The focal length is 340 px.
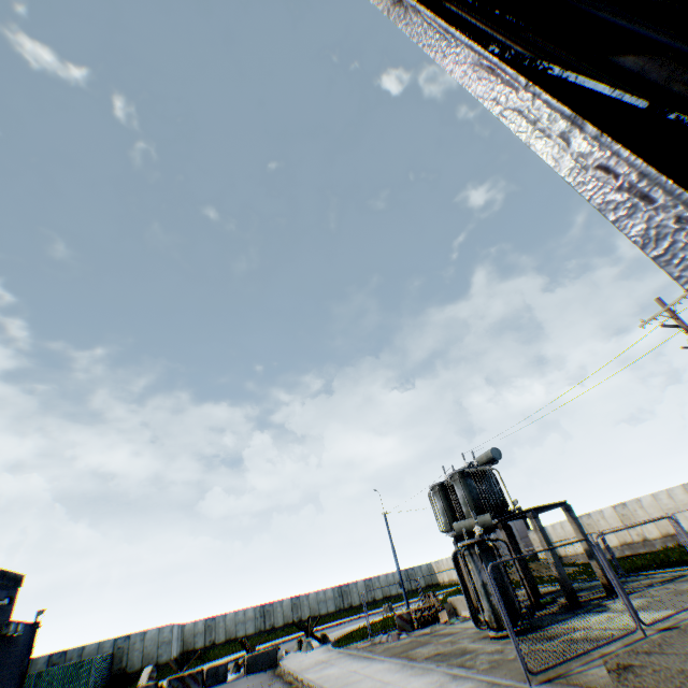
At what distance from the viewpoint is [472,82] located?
226 cm

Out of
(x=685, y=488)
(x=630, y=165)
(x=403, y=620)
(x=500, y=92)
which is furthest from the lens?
(x=685, y=488)

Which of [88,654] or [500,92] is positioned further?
[88,654]

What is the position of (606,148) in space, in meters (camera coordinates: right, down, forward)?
(1.13, -0.84, 1.47)

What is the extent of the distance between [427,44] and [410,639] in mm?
20861

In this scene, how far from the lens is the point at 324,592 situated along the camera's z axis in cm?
4891

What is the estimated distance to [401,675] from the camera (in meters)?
10.3

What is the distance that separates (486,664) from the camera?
9.27 m

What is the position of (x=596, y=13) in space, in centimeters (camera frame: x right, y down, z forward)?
(481, -631, 656)

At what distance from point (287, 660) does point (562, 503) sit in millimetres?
16786

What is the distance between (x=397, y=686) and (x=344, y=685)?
8.20 feet

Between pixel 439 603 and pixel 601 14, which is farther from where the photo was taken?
pixel 439 603

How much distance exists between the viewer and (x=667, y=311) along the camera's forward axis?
14266 millimetres

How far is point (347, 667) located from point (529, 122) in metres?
17.9

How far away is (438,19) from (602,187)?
85.0 inches

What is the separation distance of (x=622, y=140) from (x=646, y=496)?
36.9 metres

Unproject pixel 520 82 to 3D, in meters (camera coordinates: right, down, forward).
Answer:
(0.98, -1.44, 1.90)

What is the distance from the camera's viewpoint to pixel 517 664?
28.3 ft

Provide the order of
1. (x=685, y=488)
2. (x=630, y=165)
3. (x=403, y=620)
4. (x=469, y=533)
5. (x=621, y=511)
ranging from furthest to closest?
(x=621, y=511) > (x=685, y=488) > (x=403, y=620) > (x=469, y=533) > (x=630, y=165)

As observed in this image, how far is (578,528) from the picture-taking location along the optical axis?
1547 cm

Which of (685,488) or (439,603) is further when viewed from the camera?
(685,488)

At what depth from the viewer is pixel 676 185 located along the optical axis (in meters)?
1.25

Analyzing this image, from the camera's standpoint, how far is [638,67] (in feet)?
23.4
